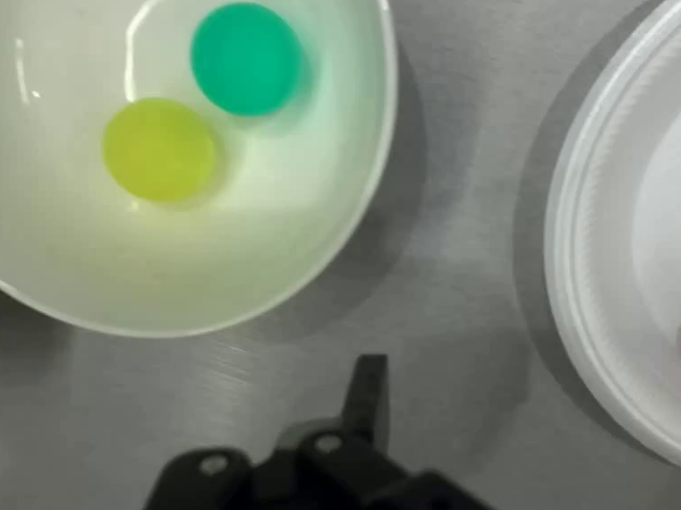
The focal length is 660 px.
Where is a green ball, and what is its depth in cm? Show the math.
Pixel: (247, 56)
Edges: (208, 98), (284, 21)
Span in the image = √((284 - 208)² + (98 - 21)²) = 108 px
Physical span ≈ 4.1 cm
Distance = focal length × physical span / span in the image = 660 × 4.1 / 108 = 25.1 cm
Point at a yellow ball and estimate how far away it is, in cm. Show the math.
Pixel: (159, 146)
Edges: (103, 149), (217, 149)
Span in the image = 217 - 103 = 114 px
Physical span ≈ 4.3 cm
Distance = focal length × physical span / span in the image = 660 × 4.3 / 114 = 24.9 cm
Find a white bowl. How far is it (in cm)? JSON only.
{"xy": [12, 52], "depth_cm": 25.4}
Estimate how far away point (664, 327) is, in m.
0.288
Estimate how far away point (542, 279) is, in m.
0.291
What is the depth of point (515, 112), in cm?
27.0
